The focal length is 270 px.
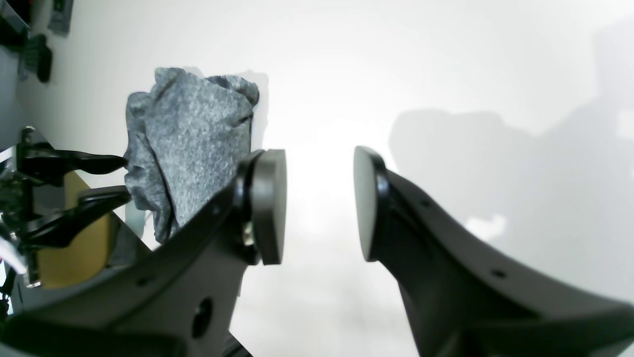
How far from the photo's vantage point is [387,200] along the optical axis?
0.275 feet

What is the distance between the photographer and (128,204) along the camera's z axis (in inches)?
18.27

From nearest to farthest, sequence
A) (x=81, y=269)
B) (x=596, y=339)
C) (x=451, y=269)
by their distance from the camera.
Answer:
(x=596, y=339), (x=451, y=269), (x=81, y=269)

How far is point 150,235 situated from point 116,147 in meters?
0.188

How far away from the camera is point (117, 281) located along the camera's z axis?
5.6 cm

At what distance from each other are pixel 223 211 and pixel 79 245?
1.123 meters

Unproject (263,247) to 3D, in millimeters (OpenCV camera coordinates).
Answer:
(-18, 23, 90)

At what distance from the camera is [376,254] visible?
9.3 cm

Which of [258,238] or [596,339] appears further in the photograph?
[258,238]

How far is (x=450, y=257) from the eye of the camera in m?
0.061

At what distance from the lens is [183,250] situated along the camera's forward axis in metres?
0.067

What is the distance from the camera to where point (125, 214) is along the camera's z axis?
474 mm

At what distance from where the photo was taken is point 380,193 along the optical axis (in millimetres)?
84

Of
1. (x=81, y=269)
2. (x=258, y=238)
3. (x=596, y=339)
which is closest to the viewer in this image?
(x=596, y=339)

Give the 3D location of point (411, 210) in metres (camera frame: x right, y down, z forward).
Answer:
(0.027, 0.009, 0.078)

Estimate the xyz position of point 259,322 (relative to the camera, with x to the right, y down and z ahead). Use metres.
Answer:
(-0.064, 0.156, 0.295)

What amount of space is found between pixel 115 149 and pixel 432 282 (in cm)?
58.2

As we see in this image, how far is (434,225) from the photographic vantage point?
0.070 meters

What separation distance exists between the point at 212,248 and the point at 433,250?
56 mm

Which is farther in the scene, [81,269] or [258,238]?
[81,269]

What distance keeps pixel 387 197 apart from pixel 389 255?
0.020 metres

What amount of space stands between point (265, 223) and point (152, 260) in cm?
3.2

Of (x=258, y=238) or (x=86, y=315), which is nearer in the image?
(x=86, y=315)
